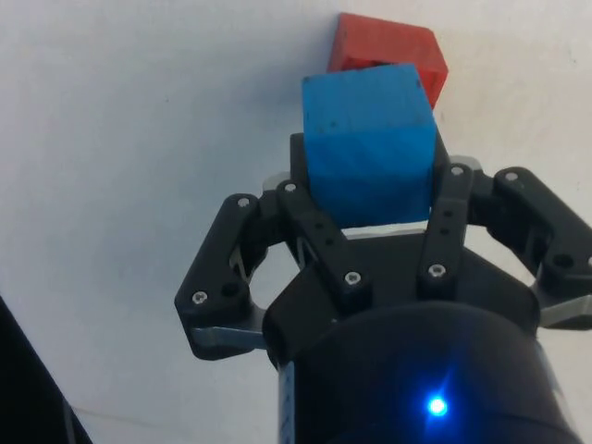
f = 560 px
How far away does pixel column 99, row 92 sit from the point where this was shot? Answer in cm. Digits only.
32.9
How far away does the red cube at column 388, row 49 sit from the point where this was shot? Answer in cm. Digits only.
26.0
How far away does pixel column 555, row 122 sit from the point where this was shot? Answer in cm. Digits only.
33.5
